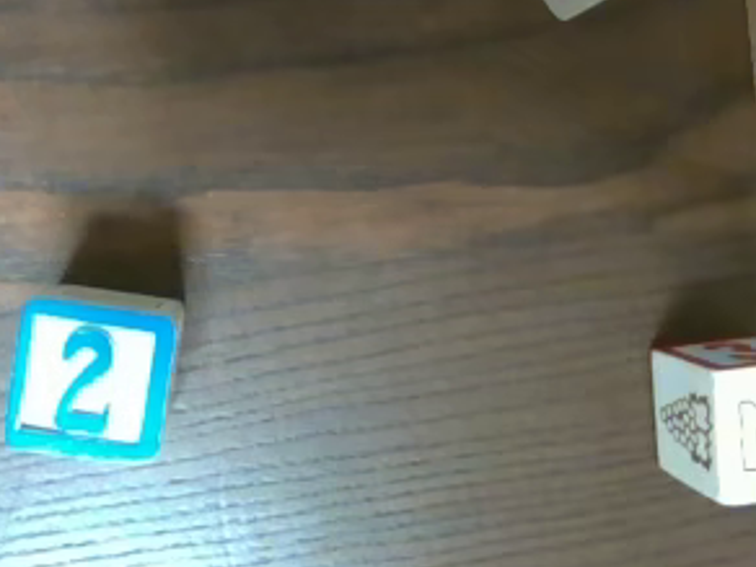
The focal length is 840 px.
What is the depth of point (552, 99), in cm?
20.2
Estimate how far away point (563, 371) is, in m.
0.206
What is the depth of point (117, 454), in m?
0.164
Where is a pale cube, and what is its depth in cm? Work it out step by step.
Position in the image: (726, 415)
Edge pixels: (744, 340), (753, 503)
Apparent size = sqrt((753 - 744)^2 + (503 - 340)^2) = 163 px
Physical size: about 3.6 cm
Depth = focal length * physical size / apparent size = 840 * 3.6 / 163 = 18.6 cm
